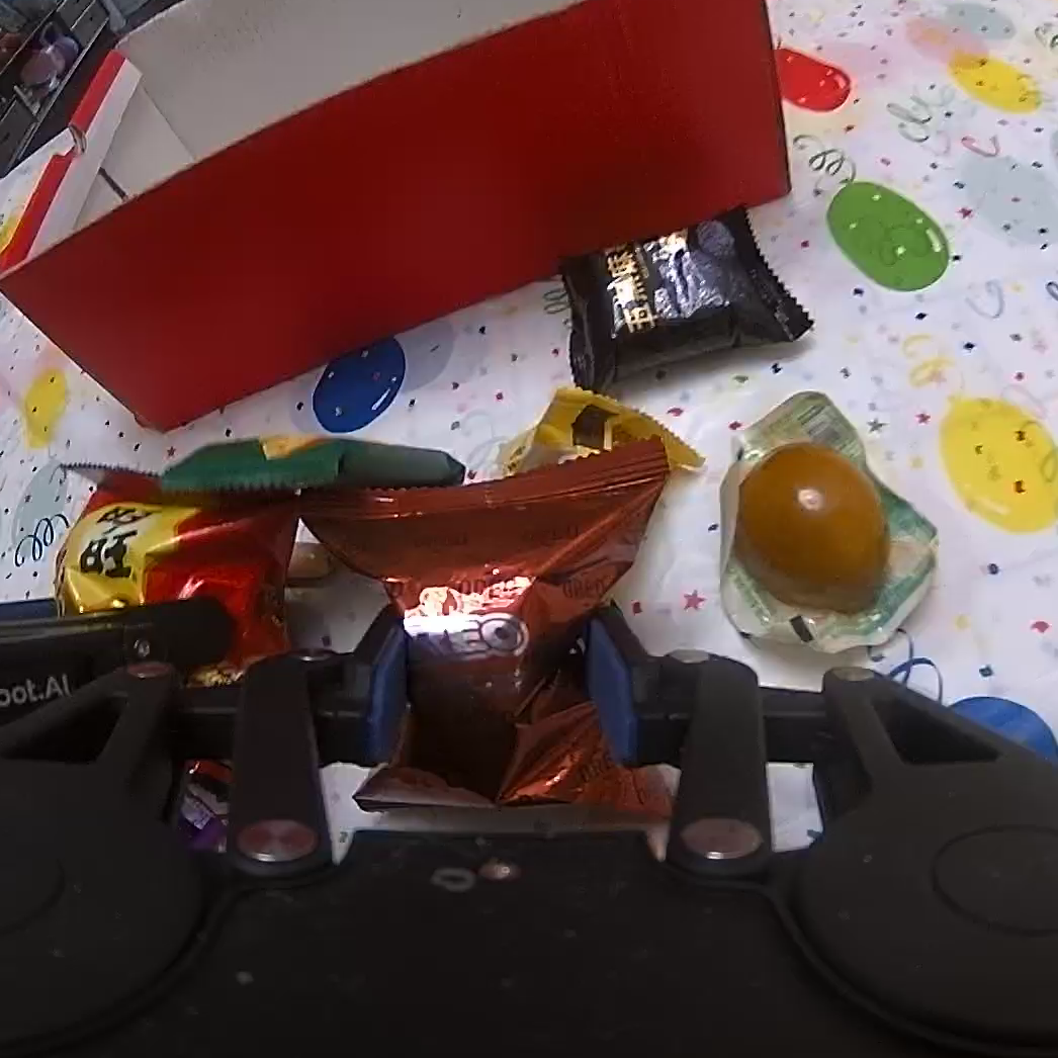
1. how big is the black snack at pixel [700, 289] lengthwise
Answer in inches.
close to 2.6 inches
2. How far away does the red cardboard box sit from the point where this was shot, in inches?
Roughly 7.5 inches.
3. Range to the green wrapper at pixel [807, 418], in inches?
I'd say 7.2 inches.
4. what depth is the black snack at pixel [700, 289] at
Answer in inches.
Estimated at 8.5 inches.
